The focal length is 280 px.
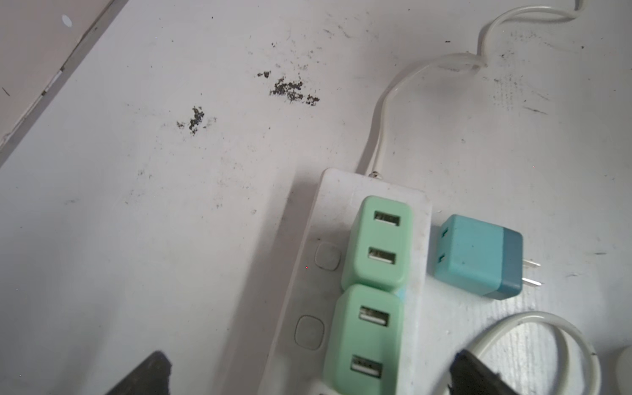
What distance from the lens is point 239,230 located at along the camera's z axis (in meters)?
0.21

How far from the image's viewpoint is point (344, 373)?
11.0 cm

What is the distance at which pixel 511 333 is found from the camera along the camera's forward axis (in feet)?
0.62

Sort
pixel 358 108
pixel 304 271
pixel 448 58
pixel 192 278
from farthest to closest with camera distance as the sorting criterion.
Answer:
1. pixel 448 58
2. pixel 358 108
3. pixel 192 278
4. pixel 304 271

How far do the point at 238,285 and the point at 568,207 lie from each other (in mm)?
259

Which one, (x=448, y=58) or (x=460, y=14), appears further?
(x=460, y=14)

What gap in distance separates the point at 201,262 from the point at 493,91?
0.983 feet

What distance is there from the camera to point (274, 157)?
0.793ft

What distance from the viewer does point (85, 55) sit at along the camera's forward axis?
293mm

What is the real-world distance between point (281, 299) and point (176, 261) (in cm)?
8.0

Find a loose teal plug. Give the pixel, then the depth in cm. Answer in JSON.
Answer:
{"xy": [476, 260], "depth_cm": 18.2}

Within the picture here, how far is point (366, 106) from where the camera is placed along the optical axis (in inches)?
10.55

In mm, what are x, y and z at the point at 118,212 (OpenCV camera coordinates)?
(-153, 11, 216)

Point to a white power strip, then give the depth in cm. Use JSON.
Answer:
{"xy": [303, 287], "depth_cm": 16.7}

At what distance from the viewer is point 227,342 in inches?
7.12

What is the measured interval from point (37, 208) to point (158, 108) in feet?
0.39

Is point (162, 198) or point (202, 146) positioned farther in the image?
point (202, 146)

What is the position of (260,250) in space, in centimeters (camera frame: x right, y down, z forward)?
(-4.1, 3.6, 20.7)

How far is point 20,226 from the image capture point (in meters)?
0.21
